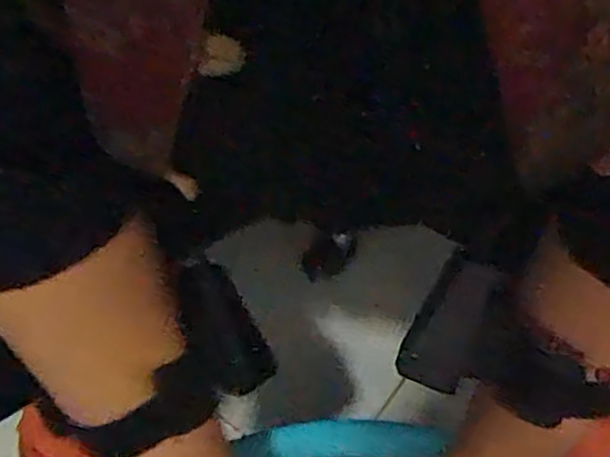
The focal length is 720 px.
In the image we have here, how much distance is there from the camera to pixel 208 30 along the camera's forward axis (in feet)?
0.691

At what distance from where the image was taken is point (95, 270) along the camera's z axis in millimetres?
303

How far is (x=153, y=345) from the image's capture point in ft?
1.042

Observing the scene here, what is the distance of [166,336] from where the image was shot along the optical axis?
1.053 feet

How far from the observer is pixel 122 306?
1.019 feet

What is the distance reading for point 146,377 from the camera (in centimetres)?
31.5

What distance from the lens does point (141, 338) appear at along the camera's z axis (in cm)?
31.5

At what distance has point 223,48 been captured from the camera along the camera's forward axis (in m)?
0.216
